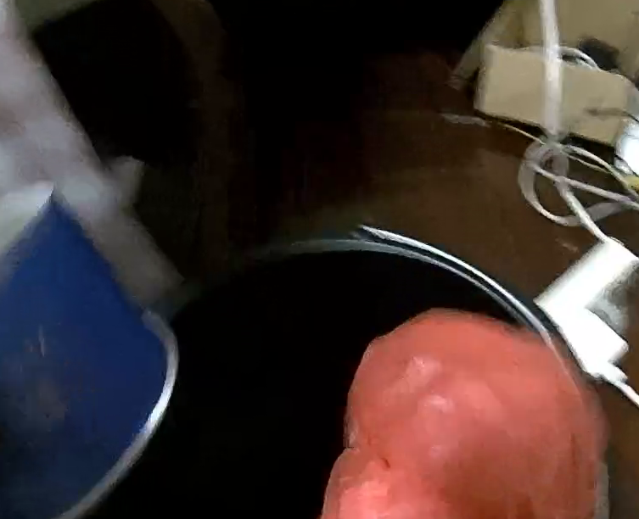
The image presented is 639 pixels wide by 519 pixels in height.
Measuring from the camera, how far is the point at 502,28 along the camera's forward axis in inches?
30.61

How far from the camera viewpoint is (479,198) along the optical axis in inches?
24.24

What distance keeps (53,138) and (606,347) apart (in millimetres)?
428

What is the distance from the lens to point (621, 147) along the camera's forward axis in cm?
61.0

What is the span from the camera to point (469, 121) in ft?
2.37

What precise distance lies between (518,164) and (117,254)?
22.01 inches

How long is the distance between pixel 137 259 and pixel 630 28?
86.2cm

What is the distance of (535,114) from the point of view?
0.66 metres

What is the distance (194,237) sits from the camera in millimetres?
508

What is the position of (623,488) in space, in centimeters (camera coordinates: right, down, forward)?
(25.8, 18.5, 35.7)

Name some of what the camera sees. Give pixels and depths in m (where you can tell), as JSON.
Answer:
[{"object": "blue cup", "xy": [36, 375]}, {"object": "cardboard box", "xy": [512, 86], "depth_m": 0.651}]

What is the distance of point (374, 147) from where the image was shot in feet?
2.31

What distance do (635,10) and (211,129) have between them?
69.0 cm

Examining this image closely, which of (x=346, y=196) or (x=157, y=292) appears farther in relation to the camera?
(x=346, y=196)

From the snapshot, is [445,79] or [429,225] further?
[445,79]

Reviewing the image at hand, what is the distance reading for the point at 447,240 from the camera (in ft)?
1.90

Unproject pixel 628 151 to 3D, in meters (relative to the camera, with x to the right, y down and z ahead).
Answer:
(0.393, -0.170, 0.602)

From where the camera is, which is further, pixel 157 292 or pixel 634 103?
pixel 634 103
